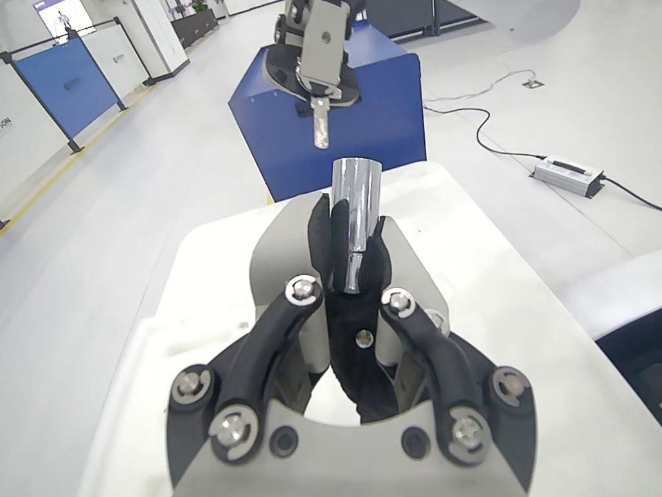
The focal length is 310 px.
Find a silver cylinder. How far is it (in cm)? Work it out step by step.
Position in the image: (356, 178)
Edges: (350, 293), (357, 158)
Span in the image = √((357 − 350)² + (293 − 158)²) = 135 px
Actual span ≈ 5.1 cm
Distance = focal length × actual span / span in the image = 310 × 5.1 / 135 = 11.7 cm
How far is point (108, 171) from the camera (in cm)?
277.4
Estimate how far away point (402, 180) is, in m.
0.668
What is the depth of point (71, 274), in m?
1.694
